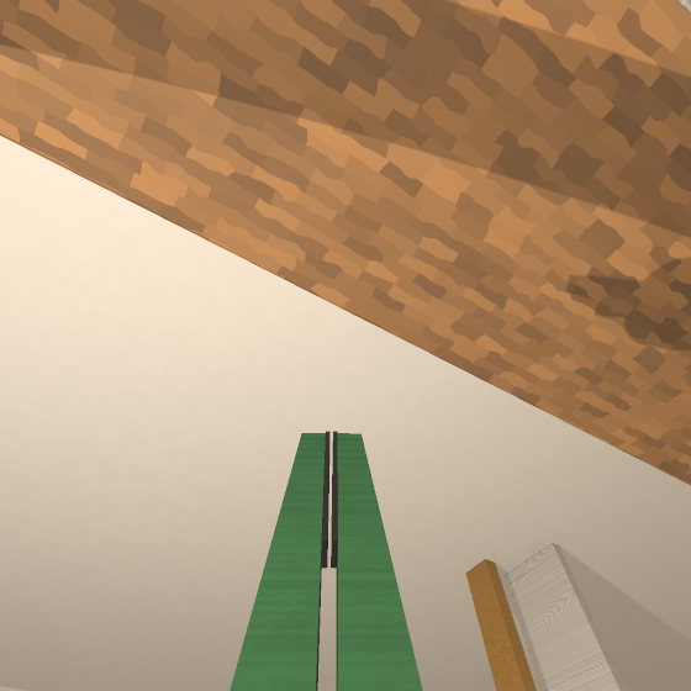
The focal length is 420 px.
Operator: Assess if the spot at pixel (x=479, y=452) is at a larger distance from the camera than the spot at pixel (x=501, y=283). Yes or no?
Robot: yes
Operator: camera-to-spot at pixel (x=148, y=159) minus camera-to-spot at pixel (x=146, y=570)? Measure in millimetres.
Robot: about -1888 millimetres
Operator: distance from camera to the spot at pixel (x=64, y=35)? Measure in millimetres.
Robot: about 211 millimetres
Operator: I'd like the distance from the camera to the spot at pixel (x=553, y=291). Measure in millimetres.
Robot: about 297 millimetres
